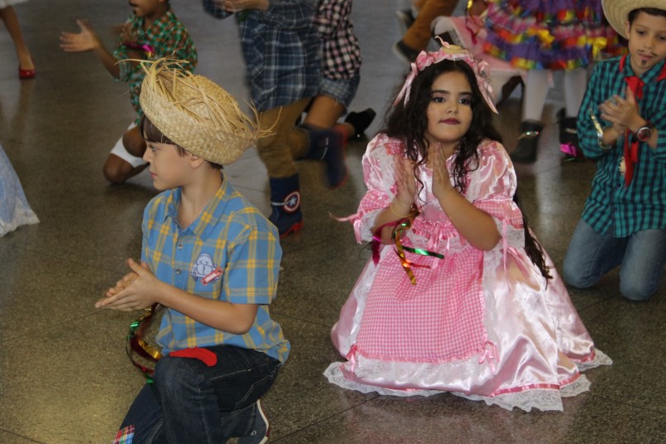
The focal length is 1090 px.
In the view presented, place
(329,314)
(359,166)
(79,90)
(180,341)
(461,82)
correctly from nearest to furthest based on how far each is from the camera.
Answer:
(180,341) < (461,82) < (329,314) < (359,166) < (79,90)

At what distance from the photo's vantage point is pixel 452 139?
3536mm

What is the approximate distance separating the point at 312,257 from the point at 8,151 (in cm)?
269

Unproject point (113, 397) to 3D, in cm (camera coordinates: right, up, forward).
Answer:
(-71, -57, 354)

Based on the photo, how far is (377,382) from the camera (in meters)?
3.54

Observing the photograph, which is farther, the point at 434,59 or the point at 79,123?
the point at 79,123

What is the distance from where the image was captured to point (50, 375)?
3707 millimetres

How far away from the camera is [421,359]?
352cm

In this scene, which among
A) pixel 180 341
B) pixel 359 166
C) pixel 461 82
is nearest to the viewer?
pixel 180 341

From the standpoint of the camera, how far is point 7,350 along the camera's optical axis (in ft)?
12.8

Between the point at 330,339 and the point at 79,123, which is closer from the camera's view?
the point at 330,339

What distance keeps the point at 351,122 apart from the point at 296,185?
5.80 ft

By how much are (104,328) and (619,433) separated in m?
1.92

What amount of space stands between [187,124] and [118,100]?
17.5 ft

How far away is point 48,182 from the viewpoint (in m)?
6.04

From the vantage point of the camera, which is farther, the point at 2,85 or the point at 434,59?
the point at 2,85

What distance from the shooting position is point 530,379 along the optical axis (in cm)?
346

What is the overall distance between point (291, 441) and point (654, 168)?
1.97 m

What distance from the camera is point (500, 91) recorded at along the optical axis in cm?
736

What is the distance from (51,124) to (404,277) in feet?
13.9

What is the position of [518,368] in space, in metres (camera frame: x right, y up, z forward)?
(0.59, -0.47, 3.48)

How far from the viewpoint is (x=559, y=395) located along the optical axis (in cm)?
345

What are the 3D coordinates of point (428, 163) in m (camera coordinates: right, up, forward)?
(0.32, 0.19, 3.59)
